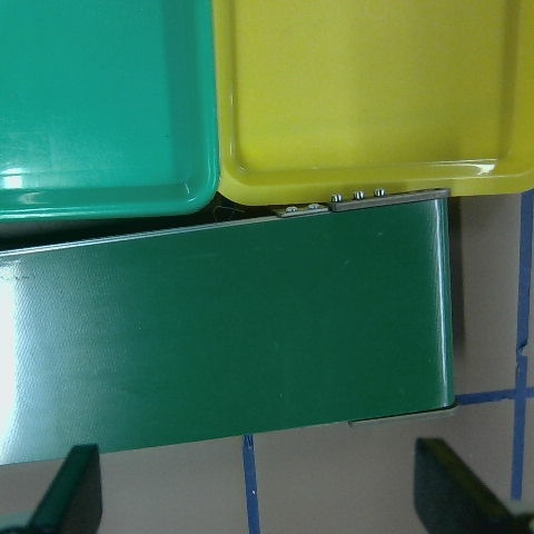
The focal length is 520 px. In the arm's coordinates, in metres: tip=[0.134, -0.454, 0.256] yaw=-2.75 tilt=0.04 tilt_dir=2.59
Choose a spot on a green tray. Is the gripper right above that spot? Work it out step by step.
Green tray: at (17, 108)
Going straight down, the gripper lands at: (227, 312)
Error right in the picture ≈ -0.150 m
Error up in the picture ≈ 0.147 m
Picture right, in the arm's axes = (cos(yaw), sin(yaw)) = (cos(-2.75), sin(-2.75)) = (-0.924, -0.382)
Picture up, in the arm's axes = (-sin(yaw), cos(yaw)) = (0.382, -0.924)
Move = error right × picture right + error up × picture up = -0.150 × (-0.924, -0.382) + 0.147 × (0.382, -0.924) = (0.195, -0.079) m
New position = tip + move = (0.134, -0.454) + (0.195, -0.079) = (0.329, -0.533) m
Distance to move = √(0.195² + (-0.079)²) = 0.210 m
Lined up (within 0.02 m)? 0.210 ≥ 0.02, so no
